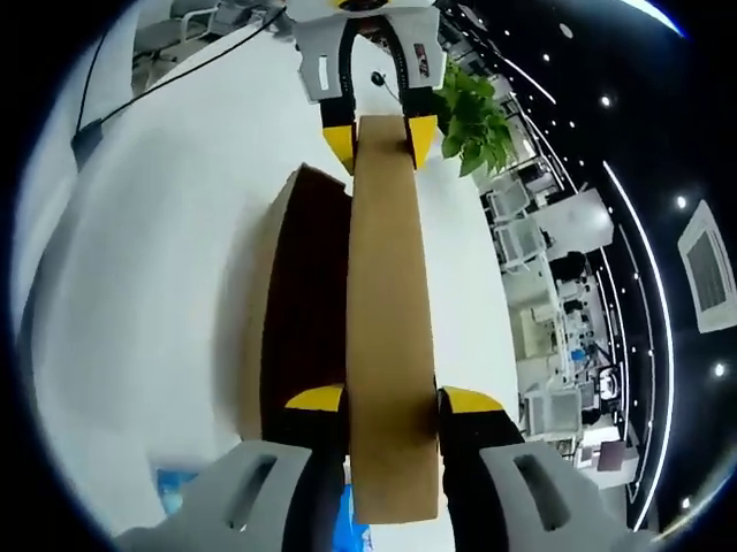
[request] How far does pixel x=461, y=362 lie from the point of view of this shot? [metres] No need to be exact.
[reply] 0.51 metres.
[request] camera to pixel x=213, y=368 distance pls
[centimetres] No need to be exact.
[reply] 21 centimetres.
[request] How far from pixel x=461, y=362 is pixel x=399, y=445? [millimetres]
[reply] 470 millimetres.
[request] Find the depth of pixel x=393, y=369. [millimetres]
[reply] 105 millimetres.
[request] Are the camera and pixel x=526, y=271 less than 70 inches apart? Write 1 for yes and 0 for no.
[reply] 0
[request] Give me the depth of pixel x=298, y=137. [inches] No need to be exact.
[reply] 16 inches.
